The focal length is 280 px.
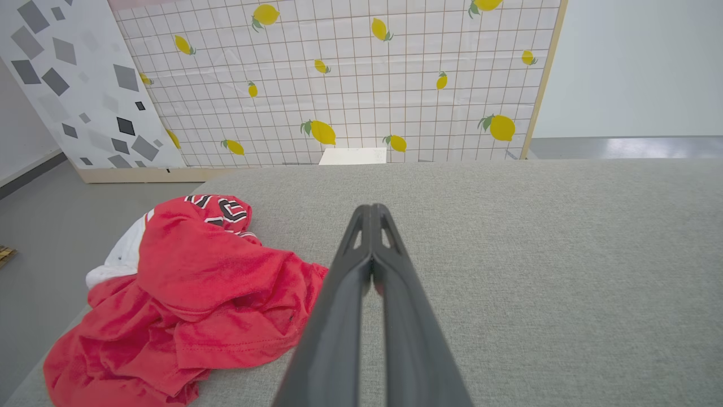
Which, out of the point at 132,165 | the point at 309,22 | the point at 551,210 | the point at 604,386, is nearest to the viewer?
the point at 604,386

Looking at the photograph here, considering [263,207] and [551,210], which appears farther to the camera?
[263,207]

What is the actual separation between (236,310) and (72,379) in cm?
13.8

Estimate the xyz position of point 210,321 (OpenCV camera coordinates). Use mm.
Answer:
(-112, 98, 203)

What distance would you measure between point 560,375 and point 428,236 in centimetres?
15.3

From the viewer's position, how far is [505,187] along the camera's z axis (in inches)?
14.27

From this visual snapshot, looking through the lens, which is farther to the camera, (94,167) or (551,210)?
(94,167)

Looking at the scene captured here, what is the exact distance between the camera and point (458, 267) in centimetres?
26.0

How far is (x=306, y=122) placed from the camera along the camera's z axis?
0.939 m

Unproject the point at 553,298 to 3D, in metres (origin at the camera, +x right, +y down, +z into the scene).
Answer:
(0.162, 0.090, 0.226)

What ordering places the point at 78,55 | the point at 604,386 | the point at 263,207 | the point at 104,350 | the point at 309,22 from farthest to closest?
the point at 78,55, the point at 309,22, the point at 263,207, the point at 104,350, the point at 604,386

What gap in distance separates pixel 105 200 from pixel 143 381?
4.248ft

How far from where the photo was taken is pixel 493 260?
26.3 centimetres

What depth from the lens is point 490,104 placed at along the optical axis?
0.852 metres

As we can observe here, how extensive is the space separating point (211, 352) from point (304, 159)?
86.6 centimetres

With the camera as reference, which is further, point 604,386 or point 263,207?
point 263,207

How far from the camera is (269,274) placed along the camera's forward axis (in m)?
0.227

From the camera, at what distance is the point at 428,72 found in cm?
81.4

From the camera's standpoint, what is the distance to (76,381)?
195 millimetres

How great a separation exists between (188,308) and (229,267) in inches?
1.51

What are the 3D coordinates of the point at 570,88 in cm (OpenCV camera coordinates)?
(75.8, -37.5, 97.0)

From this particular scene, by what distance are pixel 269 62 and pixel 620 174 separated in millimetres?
870

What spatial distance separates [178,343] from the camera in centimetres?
18.6
